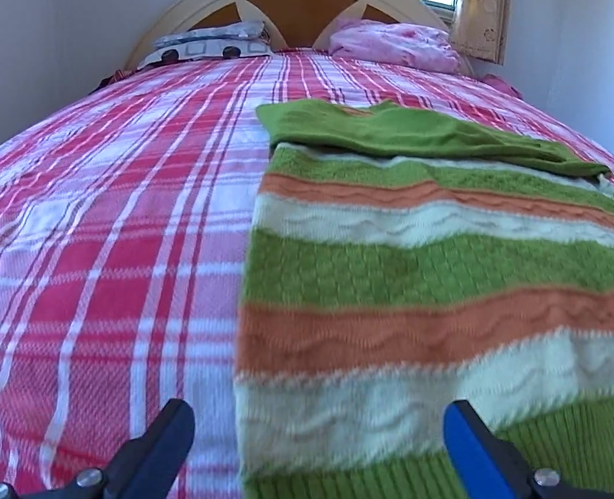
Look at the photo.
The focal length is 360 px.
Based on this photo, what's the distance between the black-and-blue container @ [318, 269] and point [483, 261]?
Black-and-blue container not visible.

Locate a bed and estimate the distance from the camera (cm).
[63, 259], 18.8 centimetres

